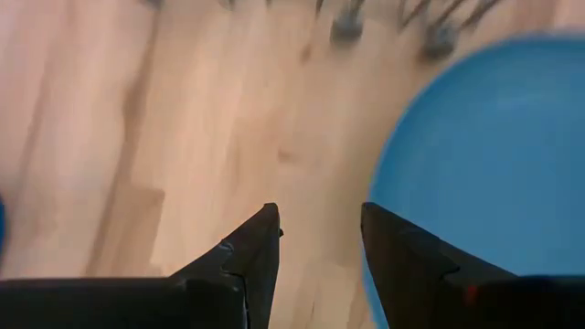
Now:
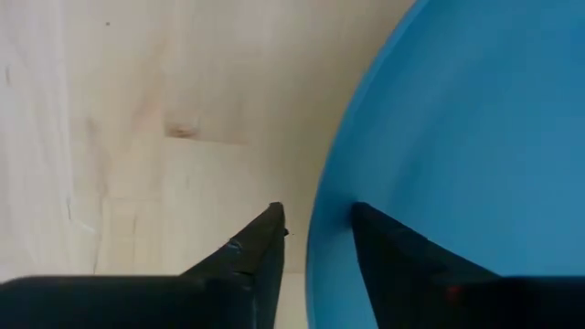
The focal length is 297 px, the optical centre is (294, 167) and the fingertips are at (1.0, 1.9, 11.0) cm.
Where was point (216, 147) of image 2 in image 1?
[304, 169]
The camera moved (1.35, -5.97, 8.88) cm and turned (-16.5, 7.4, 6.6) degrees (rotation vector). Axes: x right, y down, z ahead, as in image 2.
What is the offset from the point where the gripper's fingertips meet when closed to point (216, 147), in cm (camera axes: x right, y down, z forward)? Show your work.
Same point in image 1: (304, 169)
Lens distortion: small
With the camera's turn undone = (304, 169) rotated by (16.5, -7.4, -6.6) degrees = (260, 82)
Shift in y = 82 - 147 = -65 px
Pixels from centre = 82 - 167 = -85 px
Depth = (focal length * move down - pixels from centre * move ahead) / shift = (297 * (-5.97) - (-85) * 8.88) / (-65) = (-1773.09 - (-754.8)) / (-65) = -1018.29 / (-65) = 15.7 cm
Right of the camera = (x - centre x) * depth / focal length = (216 - 294) * 15.7 / 297 = -4.1 cm
Down from the camera = (y - centre y) * depth / focal length = (147 - 167) * 15.7 / 297 = -1.1 cm
From the fingertips = (right, down, depth) - fingertips = (-4.1, -1.1, 15.7) - (1.0, 1.9, 11.0) = (-5.1, -3.0, 4.7) cm
Between the fingers? no
